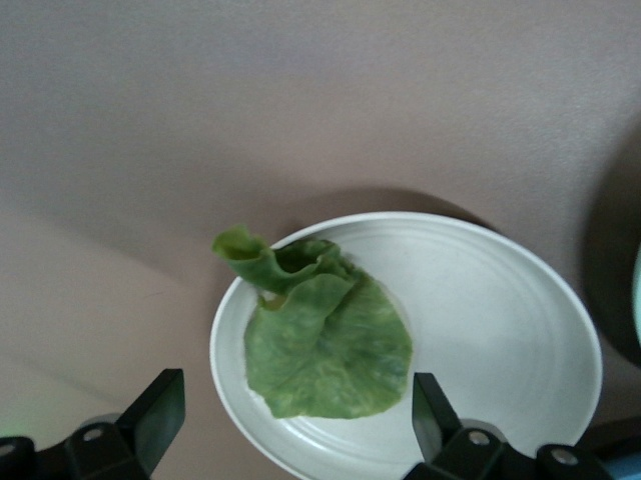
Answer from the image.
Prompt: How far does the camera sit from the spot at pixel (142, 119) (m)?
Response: 0.190 metres

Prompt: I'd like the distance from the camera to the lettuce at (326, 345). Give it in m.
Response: 0.214 metres

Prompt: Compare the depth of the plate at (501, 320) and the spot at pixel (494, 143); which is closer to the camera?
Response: The spot at pixel (494, 143)

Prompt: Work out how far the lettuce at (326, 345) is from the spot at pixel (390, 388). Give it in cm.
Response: 4.6 centimetres

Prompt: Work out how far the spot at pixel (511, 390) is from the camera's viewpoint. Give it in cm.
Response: 21.3 centimetres

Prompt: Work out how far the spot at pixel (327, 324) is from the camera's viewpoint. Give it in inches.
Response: 8.0 inches

